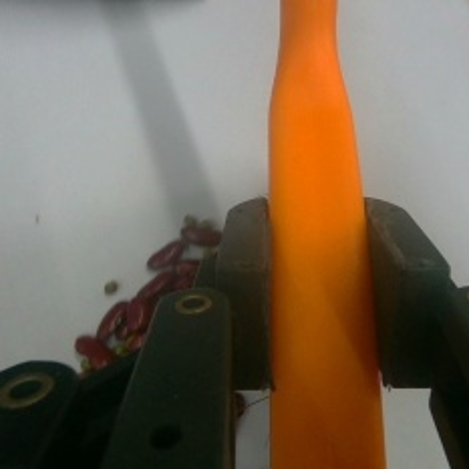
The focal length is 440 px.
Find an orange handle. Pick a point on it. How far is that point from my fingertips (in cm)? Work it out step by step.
Where the fingertips would meet: pixel (315, 266), depth ≈ 11.2 cm
Orange handle: pixel (327, 447), depth ≈ 7.9 cm
Ahead = object depth − fingertip depth = 7.9 − 11.2 = -3.3 cm
Right of the fingertips ≈ 0.0 cm
Down from the fingertips ≈ 3.1 cm
Total distance = √(ahead² + right² + down²) = √((-3.3)² + 0.0² + 3.1²) = 4.5 cm
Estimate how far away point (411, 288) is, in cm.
7.6
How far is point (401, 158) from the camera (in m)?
0.226
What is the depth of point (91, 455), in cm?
6.2
